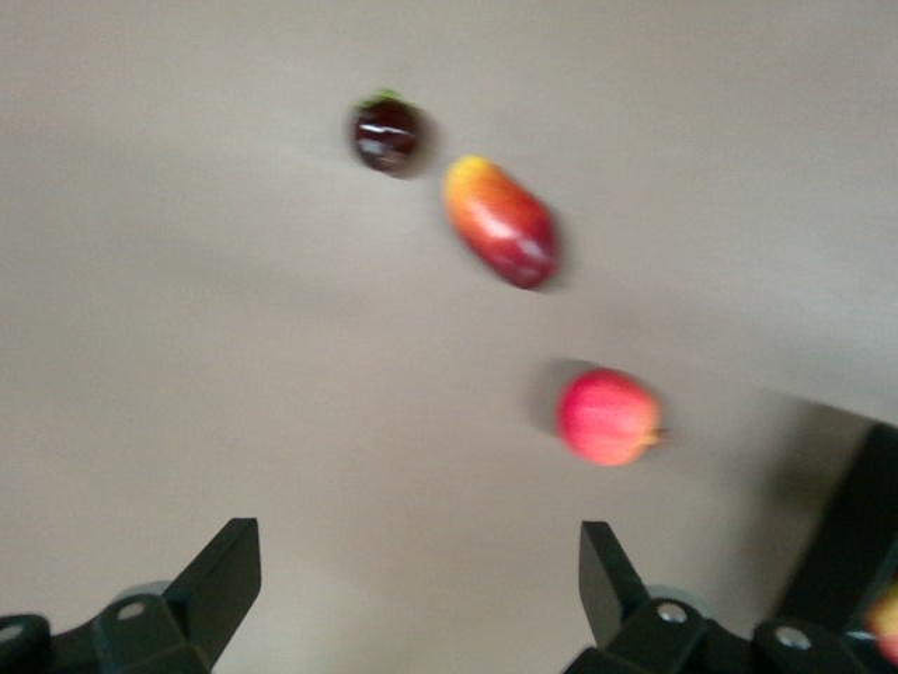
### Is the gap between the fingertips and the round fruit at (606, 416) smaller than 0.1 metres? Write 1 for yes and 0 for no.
0

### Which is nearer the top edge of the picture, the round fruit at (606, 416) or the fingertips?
the round fruit at (606, 416)

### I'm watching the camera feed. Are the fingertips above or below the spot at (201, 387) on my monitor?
below

